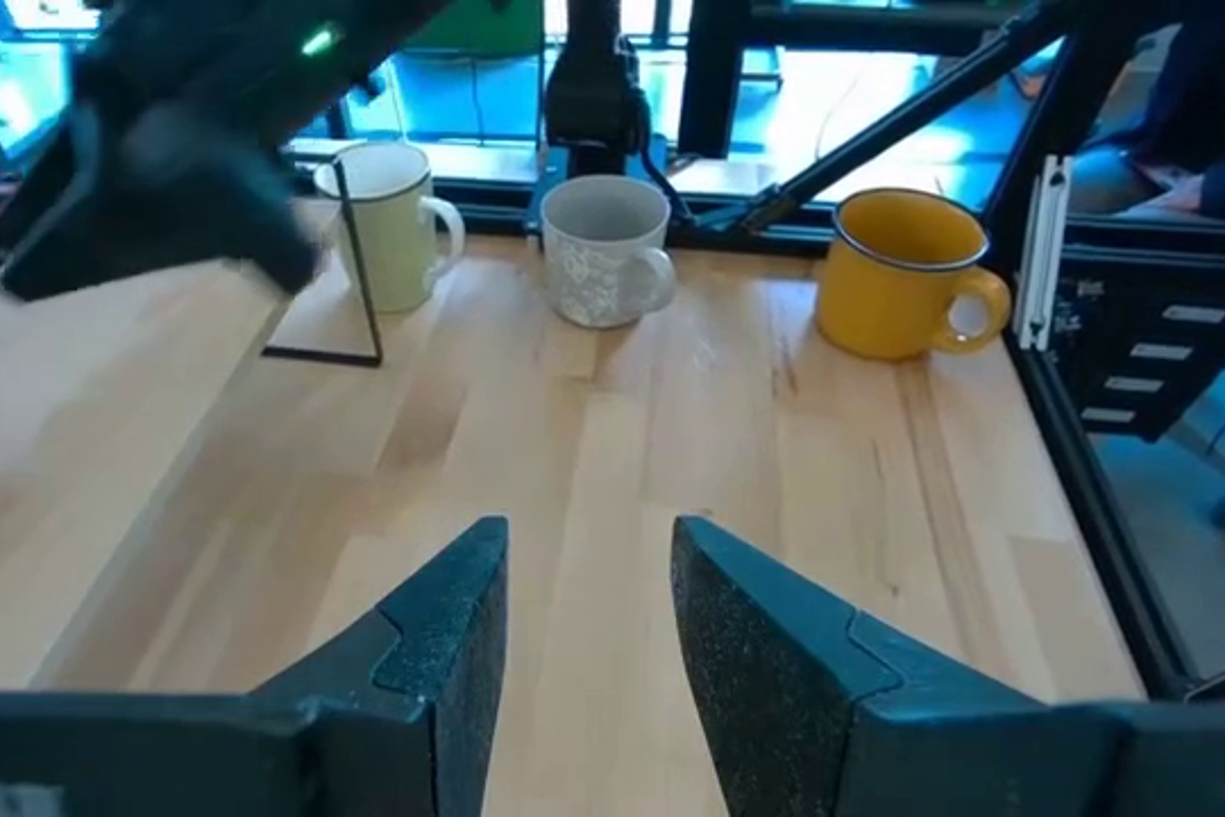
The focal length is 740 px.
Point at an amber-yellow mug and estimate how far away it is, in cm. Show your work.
Position in the image: (879, 321)
Edges: (914, 191), (914, 355)
Apparent size = 355 − 191 = 164 px
Real size ≈ 13.1 cm
Depth = focal length × real size ÷ apparent size = 740 × 13.1 ÷ 164 = 59.1 cm
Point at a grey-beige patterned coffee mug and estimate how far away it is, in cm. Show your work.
Position in the image: (611, 282)
Edges: (601, 174), (615, 326)
Apparent size = √((615 − 601)² + (326 − 174)²) = 153 px
Real size ≈ 12.8 cm
Depth = focal length × real size ÷ apparent size = 740 × 12.8 ÷ 153 = 61.9 cm
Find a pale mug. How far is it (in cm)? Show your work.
Position in the image: (389, 169)
Edges: (388, 144), (427, 298)
Apparent size = √((427 − 388)² + (298 − 144)²) = 159 px
Real size ≈ 13.3 cm
Depth = focal length × real size ÷ apparent size = 740 × 13.3 ÷ 159 = 61.9 cm
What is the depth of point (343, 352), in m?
0.627
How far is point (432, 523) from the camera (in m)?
0.503
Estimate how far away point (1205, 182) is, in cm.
111.0
